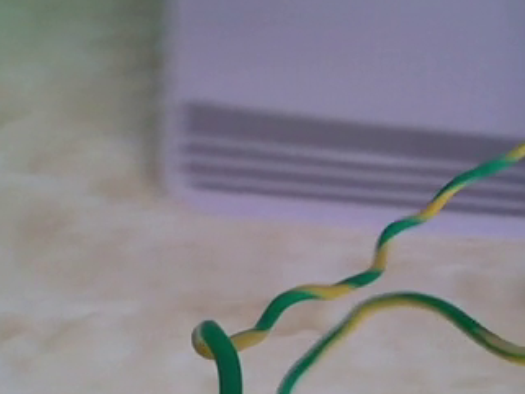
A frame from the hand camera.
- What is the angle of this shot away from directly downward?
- 20 deg.
